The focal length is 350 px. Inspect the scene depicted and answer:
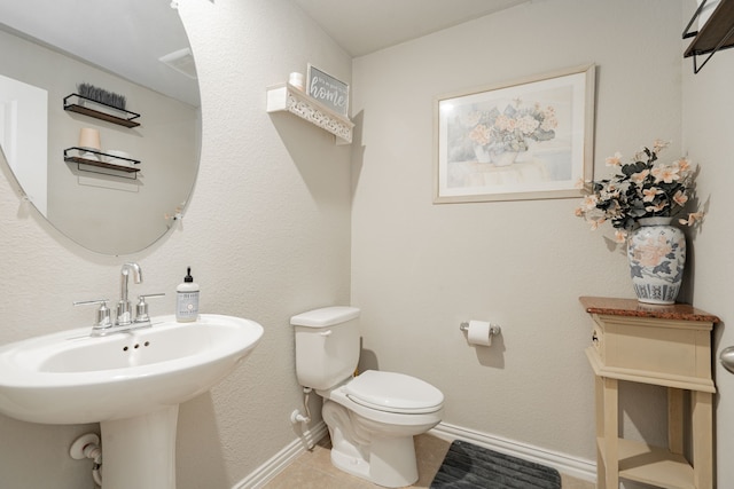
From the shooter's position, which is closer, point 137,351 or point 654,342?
point 137,351

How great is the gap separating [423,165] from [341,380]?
4.23 feet

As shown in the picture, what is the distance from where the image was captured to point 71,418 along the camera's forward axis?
2.38ft

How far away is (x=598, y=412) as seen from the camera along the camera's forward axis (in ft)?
4.86

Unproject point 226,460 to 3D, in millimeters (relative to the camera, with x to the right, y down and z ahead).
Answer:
(-575, 887, 1438)

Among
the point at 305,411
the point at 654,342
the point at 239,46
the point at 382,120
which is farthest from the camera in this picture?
the point at 382,120

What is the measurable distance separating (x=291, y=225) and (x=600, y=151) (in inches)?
60.1

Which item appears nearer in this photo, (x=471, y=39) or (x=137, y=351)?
(x=137, y=351)

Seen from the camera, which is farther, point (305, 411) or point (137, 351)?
point (305, 411)

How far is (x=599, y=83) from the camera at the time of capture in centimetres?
165

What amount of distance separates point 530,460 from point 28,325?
6.89 feet

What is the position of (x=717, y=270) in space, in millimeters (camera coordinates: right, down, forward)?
(1140, 86, 1143)

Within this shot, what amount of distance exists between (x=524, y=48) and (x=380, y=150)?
93 centimetres

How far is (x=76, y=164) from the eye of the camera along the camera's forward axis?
1.03 m

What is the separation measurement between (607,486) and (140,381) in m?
1.60

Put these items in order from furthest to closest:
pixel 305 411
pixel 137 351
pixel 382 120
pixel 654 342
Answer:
pixel 382 120 > pixel 305 411 > pixel 654 342 > pixel 137 351

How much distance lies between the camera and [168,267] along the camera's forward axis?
1250 mm

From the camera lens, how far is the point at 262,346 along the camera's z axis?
161 centimetres

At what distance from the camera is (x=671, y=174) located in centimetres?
130

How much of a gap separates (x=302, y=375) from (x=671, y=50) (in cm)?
223

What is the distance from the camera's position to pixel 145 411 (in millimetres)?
804

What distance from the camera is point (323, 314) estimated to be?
5.97 ft

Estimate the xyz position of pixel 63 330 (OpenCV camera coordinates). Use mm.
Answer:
(-864, 245, 1000)
